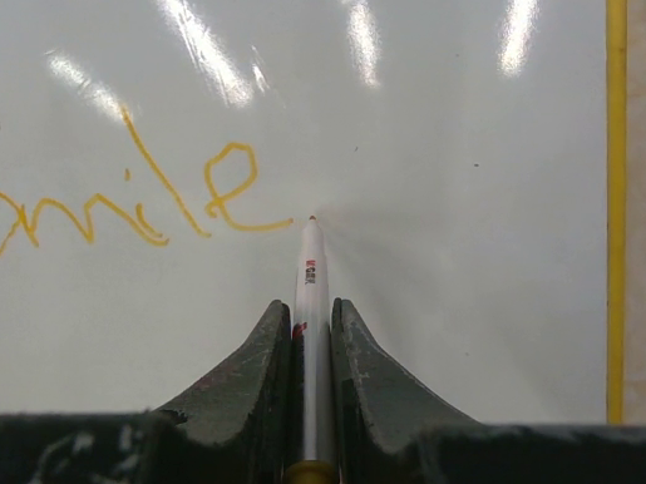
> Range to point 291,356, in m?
Approximately 0.121 meters
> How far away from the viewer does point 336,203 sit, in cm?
Approximately 21.5 centimeters
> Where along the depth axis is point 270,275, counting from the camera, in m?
Approximately 0.234 meters
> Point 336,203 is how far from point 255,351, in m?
Approximately 0.118 meters
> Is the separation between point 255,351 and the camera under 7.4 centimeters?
No
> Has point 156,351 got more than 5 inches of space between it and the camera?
Yes
